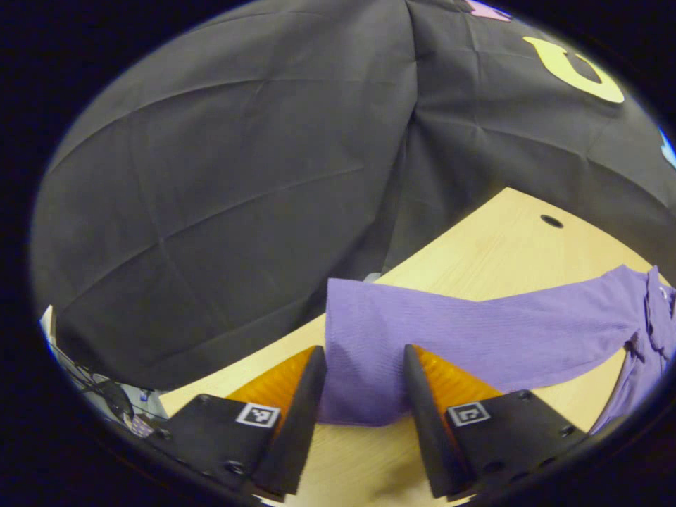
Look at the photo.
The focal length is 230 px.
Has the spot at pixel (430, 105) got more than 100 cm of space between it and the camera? No
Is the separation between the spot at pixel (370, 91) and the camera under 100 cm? Yes
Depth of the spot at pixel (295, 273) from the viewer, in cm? 74.4
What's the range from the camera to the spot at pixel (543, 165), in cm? 39.6
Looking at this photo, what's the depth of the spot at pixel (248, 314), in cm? 69.4
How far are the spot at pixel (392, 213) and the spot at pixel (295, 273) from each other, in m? 0.487
